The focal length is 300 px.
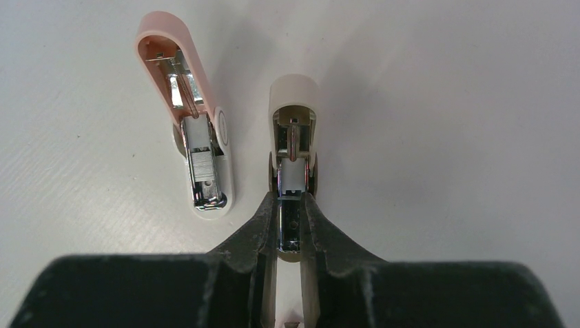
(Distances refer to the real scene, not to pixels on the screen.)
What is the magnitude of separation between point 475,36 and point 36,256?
31.2 centimetres

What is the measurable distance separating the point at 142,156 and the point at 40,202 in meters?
0.070

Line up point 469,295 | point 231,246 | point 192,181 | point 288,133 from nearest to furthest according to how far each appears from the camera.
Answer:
1. point 469,295
2. point 231,246
3. point 288,133
4. point 192,181

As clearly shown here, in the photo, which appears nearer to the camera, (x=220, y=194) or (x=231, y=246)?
(x=231, y=246)

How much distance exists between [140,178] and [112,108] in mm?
48

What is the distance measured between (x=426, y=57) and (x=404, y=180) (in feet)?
0.266

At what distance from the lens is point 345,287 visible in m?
0.038

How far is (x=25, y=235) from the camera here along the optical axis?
18.5 cm

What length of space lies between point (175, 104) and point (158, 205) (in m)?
0.067

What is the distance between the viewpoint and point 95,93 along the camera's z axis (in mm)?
189

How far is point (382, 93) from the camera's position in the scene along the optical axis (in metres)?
0.188

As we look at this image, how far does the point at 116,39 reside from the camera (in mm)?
190

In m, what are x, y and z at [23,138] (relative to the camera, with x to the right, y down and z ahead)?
(-0.169, -0.016, 0.188)

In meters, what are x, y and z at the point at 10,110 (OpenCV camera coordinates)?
(-0.178, -0.034, 0.189)

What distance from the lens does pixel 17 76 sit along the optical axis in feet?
0.622

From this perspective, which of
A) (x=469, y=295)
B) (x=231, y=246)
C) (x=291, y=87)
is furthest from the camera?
(x=291, y=87)

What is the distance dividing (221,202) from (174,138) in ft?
0.149

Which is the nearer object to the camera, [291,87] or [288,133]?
[291,87]

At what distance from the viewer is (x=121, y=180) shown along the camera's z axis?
18.7 cm

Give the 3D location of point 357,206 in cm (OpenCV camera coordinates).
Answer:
(4.2, 2.7, 18.5)

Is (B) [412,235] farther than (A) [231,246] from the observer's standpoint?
Yes

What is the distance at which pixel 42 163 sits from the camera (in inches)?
7.37

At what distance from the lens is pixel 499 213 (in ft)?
0.606
